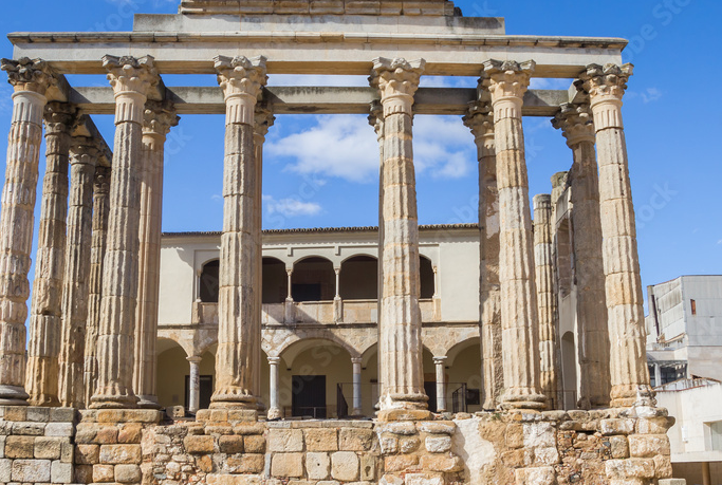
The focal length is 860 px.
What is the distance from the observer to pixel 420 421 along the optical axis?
16.4 meters

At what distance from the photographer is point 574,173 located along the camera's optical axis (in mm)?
20340

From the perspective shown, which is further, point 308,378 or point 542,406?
point 308,378

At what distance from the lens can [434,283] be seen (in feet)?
107

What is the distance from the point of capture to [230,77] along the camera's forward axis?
717 inches

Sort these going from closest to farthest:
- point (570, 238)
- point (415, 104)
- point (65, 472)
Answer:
point (65, 472), point (415, 104), point (570, 238)

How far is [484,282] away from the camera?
64.3 feet

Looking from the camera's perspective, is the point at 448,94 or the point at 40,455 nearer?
the point at 40,455

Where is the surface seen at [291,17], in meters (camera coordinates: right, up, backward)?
(-1.51, 4.88, -18.65)

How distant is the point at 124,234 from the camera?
1758cm

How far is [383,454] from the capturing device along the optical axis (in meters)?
16.1

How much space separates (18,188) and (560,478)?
1219 cm

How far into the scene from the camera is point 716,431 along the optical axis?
108 ft

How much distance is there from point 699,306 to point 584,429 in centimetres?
2694

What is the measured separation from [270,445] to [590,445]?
19.9 feet

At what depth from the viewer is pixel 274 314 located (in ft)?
106

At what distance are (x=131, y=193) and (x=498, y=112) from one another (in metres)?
7.90

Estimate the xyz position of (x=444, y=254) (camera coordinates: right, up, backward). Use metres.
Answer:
(3.15, -0.44, -32.54)

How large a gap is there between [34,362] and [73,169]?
5.44 m

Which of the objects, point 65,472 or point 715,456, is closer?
point 65,472

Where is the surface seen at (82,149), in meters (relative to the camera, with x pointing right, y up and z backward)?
(-6.87, 2.30, -21.31)

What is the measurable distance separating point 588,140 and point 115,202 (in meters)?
10.8

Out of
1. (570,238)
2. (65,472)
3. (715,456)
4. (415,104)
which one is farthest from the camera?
(715,456)
